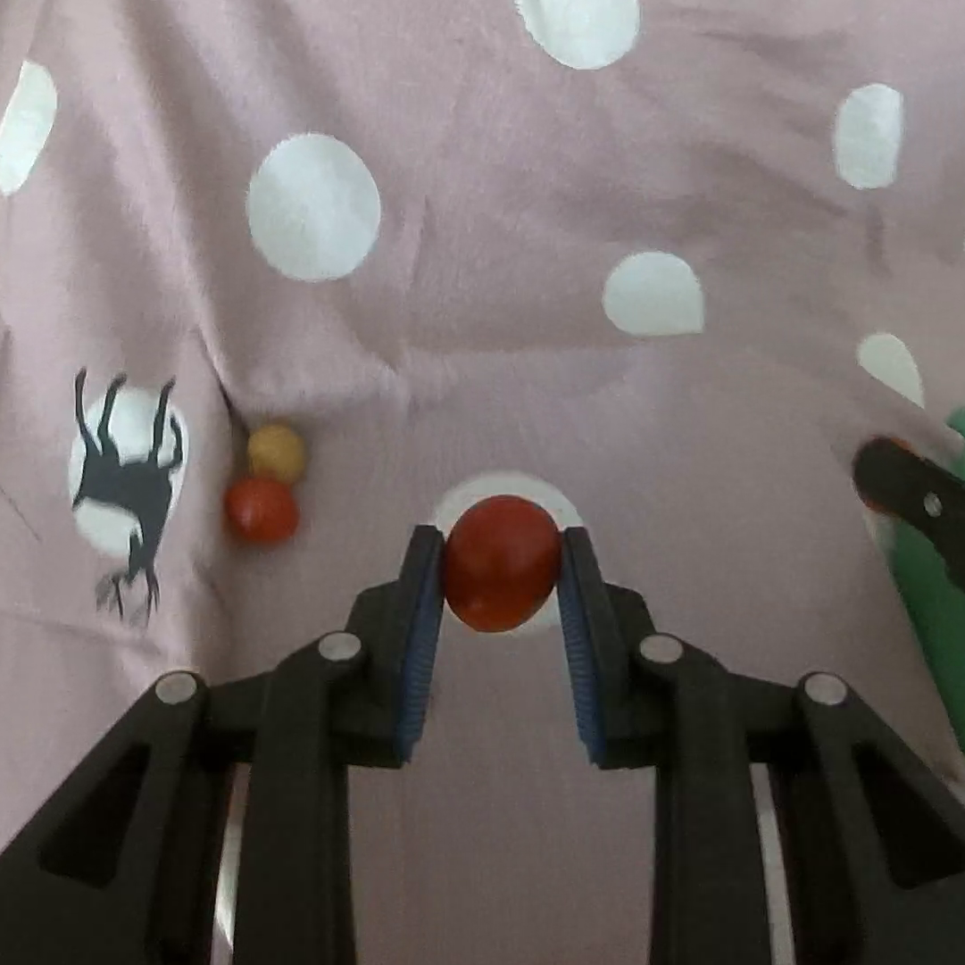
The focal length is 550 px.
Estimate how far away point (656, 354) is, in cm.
26.3
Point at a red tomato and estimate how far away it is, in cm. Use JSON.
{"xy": [503, 550], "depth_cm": 10.9}
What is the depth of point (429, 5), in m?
0.199
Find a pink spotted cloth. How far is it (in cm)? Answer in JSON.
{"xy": [572, 171], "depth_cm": 26.3}
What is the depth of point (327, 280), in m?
0.246
